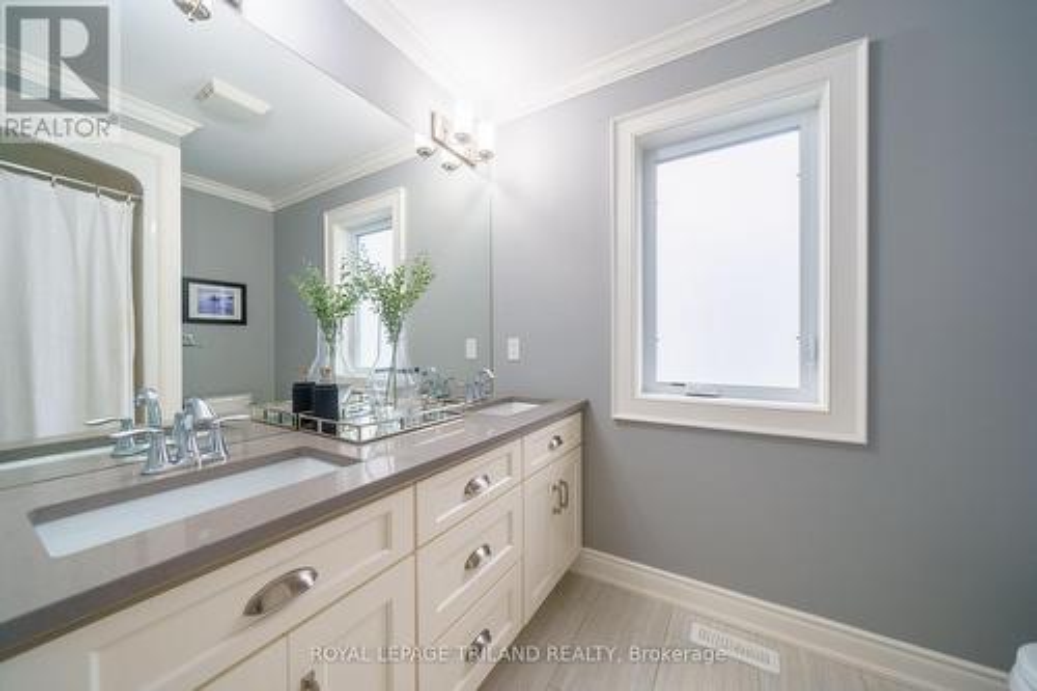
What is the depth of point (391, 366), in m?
1.55
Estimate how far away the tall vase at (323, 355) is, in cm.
127.8
